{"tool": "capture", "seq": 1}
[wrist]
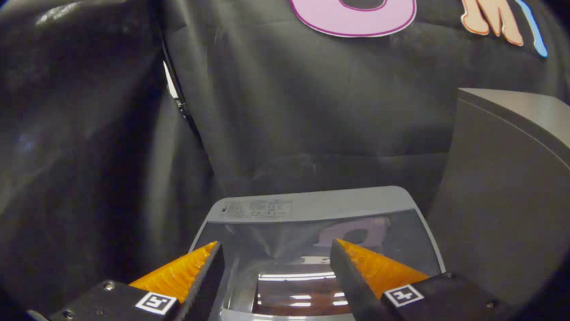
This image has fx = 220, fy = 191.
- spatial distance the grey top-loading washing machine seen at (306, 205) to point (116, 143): 0.300 metres
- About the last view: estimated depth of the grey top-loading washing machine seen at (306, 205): 0.320 metres
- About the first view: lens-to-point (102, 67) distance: 0.206 metres
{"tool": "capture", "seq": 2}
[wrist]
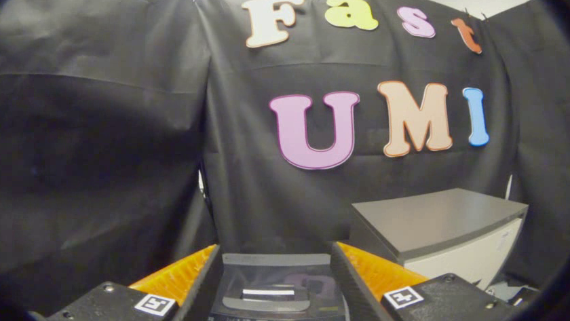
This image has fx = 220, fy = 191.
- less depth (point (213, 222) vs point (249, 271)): point (249, 271)
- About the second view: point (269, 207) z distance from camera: 0.698 metres
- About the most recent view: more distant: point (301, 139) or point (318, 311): point (301, 139)
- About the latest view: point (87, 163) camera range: 0.275 metres
